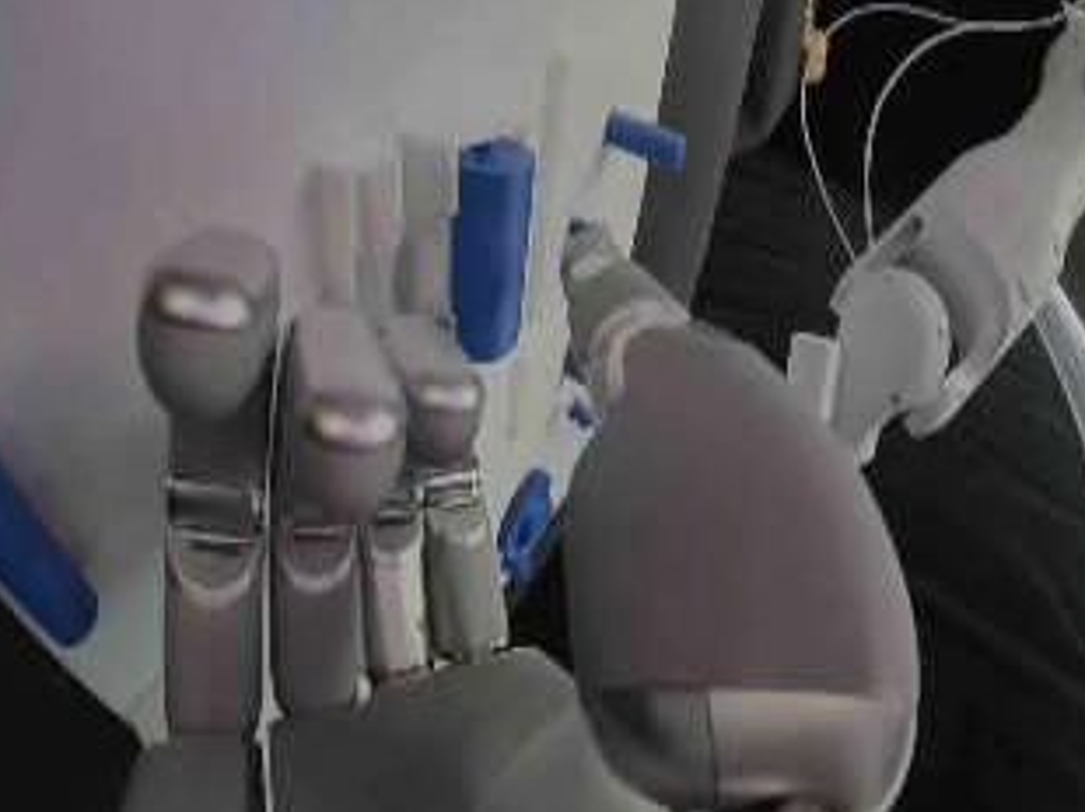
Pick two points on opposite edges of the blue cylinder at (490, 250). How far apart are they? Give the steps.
Real size ≈ 2.3 cm
Endpoints: (454, 248), (528, 254)
Size in the image = √((528 − 454)² + (254 − 248)²) = 74 px
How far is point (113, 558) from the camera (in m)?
0.094
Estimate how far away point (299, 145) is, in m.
0.104
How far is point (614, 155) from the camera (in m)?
0.260
